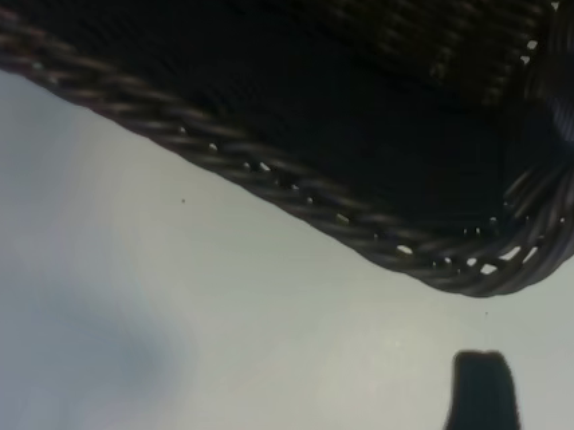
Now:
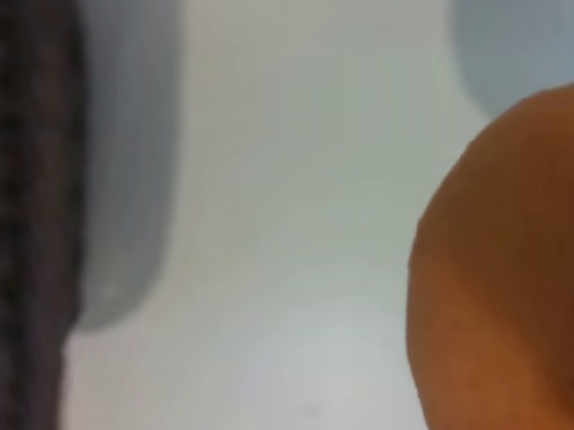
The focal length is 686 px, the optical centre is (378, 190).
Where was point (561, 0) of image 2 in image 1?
out of view
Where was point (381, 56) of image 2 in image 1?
out of view
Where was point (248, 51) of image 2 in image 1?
out of view
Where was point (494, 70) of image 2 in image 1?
out of view
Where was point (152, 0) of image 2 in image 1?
out of view
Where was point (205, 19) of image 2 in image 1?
out of view
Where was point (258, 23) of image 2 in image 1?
out of view
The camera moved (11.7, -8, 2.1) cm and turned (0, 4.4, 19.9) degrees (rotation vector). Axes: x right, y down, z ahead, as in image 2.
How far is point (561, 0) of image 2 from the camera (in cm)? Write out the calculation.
Match in image 1: out of view, so can't triangulate
Depth: about 21.8 cm
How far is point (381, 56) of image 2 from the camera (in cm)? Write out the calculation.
Match in image 1: out of view, so can't triangulate
Depth: about 22.3 cm
